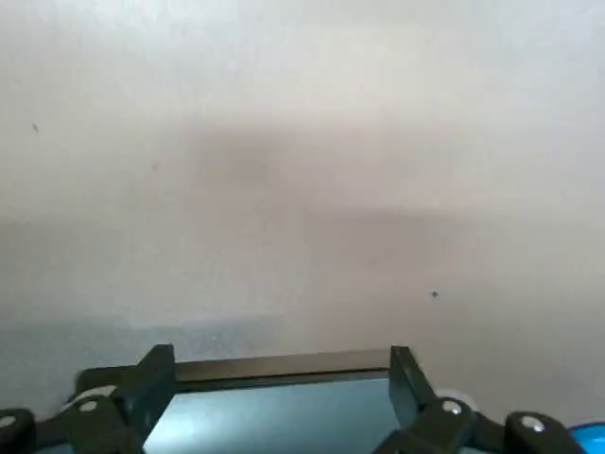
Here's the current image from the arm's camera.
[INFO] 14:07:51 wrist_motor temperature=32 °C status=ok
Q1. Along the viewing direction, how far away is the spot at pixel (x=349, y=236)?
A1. Approx. 7.7 in

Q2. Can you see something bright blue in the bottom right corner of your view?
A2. Yes, part of something bright blue shows in that corner.

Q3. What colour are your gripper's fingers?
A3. Black

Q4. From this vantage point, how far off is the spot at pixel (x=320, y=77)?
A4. Approx. 6.7 in

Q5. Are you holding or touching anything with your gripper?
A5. A flat, shiny grey-blue panel with a dark edge is between my fingers, but I can't tell for sure whether I'm gripping it.

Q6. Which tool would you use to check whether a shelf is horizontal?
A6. A spirit level

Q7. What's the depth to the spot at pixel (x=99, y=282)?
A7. Approx. 7.8 in

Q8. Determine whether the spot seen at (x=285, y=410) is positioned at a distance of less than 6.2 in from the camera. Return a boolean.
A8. False

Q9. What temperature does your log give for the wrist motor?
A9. The log gives the wrist motor temperature as 32 °C.

